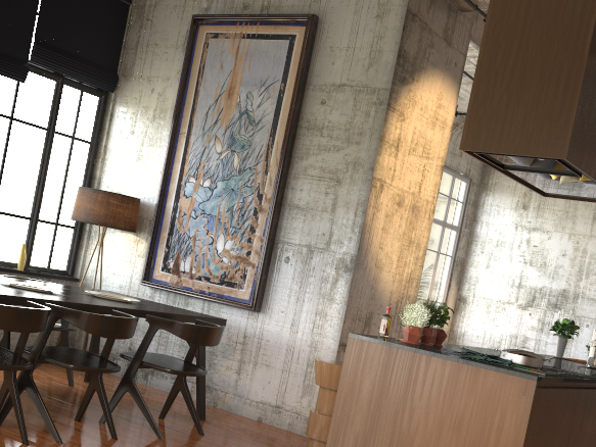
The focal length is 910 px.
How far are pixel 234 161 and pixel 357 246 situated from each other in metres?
1.79

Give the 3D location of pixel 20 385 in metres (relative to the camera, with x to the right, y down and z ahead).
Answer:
(-2.08, 1.21, 6.66)

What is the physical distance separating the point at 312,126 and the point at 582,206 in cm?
1122

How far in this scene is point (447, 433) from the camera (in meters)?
5.35

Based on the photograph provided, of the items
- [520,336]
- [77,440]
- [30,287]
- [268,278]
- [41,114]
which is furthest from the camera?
[520,336]

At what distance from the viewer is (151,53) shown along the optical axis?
1081 cm

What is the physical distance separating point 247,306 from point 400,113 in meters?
2.48

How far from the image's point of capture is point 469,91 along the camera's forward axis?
16073mm

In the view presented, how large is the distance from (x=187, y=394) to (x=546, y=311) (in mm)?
12634

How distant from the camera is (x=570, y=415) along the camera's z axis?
19.0ft

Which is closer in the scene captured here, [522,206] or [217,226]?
[217,226]

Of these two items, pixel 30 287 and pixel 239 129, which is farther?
pixel 239 129

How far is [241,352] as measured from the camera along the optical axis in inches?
372

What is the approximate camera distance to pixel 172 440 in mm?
7399

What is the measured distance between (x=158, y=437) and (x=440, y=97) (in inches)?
189

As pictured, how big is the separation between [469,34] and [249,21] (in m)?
2.42

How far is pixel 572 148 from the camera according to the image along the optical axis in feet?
17.6

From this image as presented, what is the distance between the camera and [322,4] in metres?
9.58

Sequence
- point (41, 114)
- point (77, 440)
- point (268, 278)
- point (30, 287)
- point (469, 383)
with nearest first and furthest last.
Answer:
point (469, 383) → point (77, 440) → point (30, 287) → point (268, 278) → point (41, 114)

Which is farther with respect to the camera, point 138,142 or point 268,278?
point 138,142

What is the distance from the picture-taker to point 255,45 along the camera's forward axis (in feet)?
32.5

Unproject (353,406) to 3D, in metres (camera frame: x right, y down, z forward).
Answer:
(0.35, 1.17, 5.71)

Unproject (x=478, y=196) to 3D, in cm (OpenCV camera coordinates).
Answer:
(399, -58, 2032)
